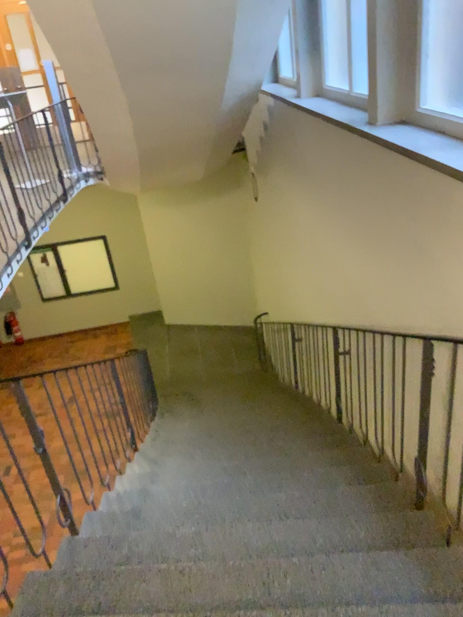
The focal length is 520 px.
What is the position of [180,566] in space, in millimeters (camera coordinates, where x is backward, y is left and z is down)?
(-1919, 184, 984)

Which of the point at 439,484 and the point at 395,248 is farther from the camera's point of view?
the point at 395,248

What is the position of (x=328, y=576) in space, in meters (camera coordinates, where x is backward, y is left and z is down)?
(-1.81, -0.34, 0.96)

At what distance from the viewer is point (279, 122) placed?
4.43 meters

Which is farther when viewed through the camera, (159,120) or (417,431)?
(159,120)

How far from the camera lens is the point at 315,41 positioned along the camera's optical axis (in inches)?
166

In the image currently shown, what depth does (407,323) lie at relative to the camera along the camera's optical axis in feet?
8.89

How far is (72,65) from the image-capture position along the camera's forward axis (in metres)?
3.46

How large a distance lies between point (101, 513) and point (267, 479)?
922 mm

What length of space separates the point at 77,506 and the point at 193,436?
1.74 metres

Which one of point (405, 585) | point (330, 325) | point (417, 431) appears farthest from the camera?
point (330, 325)

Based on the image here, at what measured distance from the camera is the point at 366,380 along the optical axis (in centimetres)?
328

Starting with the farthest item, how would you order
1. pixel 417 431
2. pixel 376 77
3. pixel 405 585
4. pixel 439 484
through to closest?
pixel 376 77 → pixel 417 431 → pixel 439 484 → pixel 405 585

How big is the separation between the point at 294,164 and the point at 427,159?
2132mm

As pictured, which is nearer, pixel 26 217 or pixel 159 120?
pixel 159 120

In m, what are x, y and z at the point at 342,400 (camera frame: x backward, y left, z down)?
(-3.94, -0.86, 0.75)

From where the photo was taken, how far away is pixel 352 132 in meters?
2.99

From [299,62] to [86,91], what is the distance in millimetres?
1839

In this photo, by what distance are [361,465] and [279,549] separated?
3.94 ft

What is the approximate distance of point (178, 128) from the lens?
4.47 m

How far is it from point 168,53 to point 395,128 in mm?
1528

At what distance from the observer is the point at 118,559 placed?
202 centimetres

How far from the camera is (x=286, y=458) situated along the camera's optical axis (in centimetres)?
333
